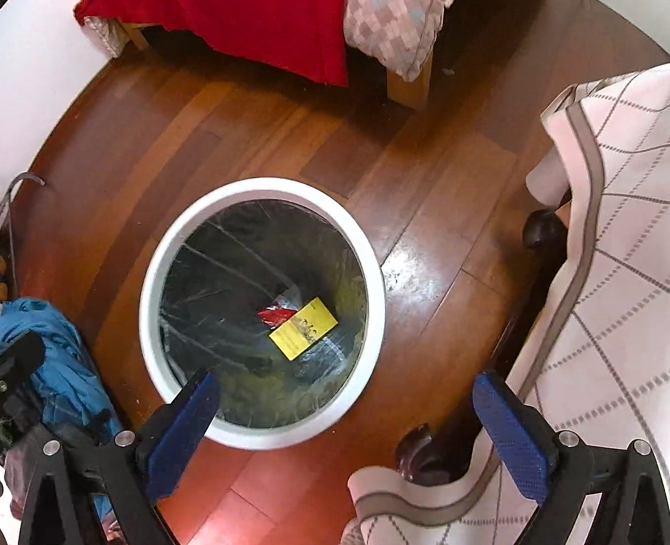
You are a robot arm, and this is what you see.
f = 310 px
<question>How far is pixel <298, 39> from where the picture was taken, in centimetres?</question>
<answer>Roughly 46 cm.</answer>
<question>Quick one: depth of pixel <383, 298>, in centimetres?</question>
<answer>Around 23 cm.</answer>
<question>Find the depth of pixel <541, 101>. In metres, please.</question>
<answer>0.55 m.</answer>
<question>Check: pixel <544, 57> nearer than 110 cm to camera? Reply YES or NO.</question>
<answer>YES</answer>
